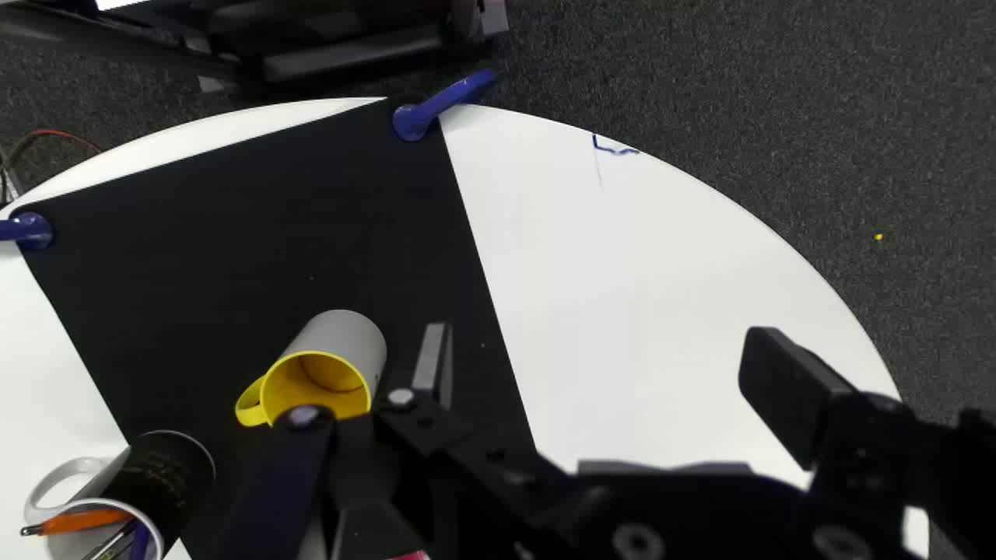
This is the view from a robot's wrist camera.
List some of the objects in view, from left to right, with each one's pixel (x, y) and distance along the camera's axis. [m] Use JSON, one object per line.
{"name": "blue clamp", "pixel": [30, 230], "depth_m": 0.438}
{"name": "orange pen", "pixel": [65, 523], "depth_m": 0.411}
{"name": "black mug", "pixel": [161, 478], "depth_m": 0.450}
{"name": "black sheet", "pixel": [177, 285], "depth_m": 0.468}
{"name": "gray and yellow mug", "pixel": [336, 362], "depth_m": 0.486}
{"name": "blue clamp", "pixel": [411, 123], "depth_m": 0.428}

